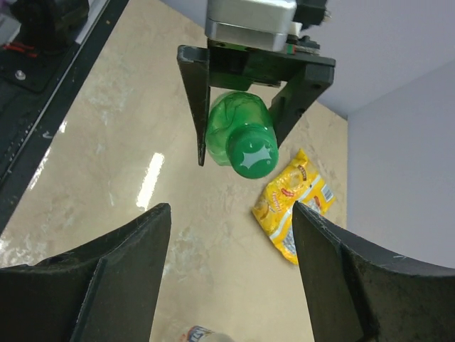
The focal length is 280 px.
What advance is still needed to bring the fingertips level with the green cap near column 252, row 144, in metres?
The green cap near column 252, row 144 is 0.037 m ahead.
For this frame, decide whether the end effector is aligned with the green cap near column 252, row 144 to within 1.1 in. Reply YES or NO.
YES
